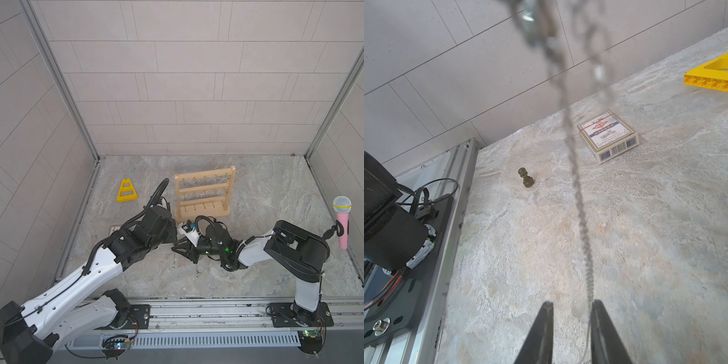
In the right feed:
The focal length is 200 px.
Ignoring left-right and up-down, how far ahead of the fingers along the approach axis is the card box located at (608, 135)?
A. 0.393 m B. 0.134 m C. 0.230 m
C
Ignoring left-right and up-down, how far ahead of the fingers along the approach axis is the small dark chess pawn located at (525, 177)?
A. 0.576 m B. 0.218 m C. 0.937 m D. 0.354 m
B
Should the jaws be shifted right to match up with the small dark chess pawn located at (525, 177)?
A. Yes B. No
B
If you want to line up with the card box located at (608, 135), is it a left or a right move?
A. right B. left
A
